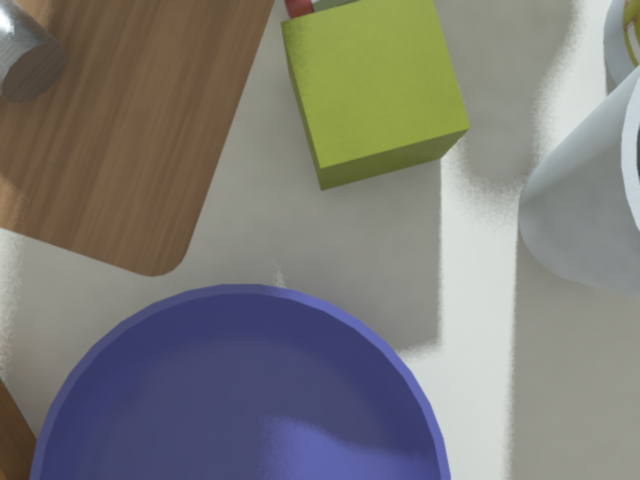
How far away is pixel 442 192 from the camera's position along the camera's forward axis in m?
0.226

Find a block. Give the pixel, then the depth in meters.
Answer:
[373, 88], 0.183 meters

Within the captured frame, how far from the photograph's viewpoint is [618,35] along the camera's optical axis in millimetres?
218

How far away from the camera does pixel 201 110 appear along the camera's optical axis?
8.99 inches

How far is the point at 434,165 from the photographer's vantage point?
0.744 feet

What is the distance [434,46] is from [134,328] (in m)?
0.124

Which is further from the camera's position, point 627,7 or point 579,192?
point 627,7

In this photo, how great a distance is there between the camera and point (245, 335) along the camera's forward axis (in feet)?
0.694

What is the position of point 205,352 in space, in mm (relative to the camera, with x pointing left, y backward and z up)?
(39, -214, -38)

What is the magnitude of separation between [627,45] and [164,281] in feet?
0.590

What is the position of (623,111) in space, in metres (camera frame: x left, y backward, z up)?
(-0.062, -0.128, 0.026)

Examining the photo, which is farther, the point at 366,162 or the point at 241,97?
the point at 241,97

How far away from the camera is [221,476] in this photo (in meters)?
0.216

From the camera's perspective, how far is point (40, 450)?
0.189m

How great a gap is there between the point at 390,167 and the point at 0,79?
13.2cm

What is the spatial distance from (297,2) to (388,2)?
48 mm

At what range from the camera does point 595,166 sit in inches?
5.56
